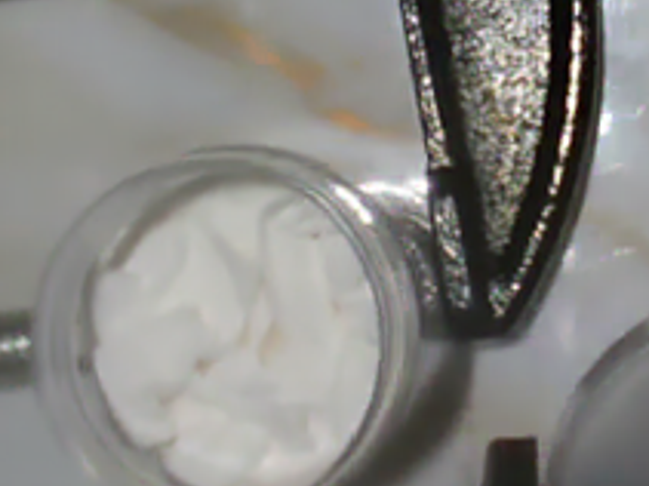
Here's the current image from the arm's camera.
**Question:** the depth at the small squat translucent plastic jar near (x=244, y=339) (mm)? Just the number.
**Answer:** 261

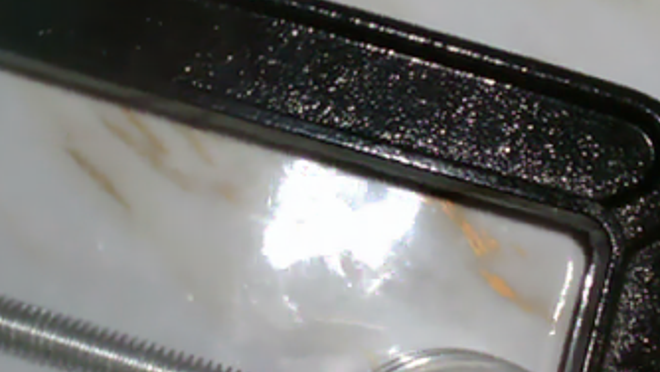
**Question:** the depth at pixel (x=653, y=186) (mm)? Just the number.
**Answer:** 271

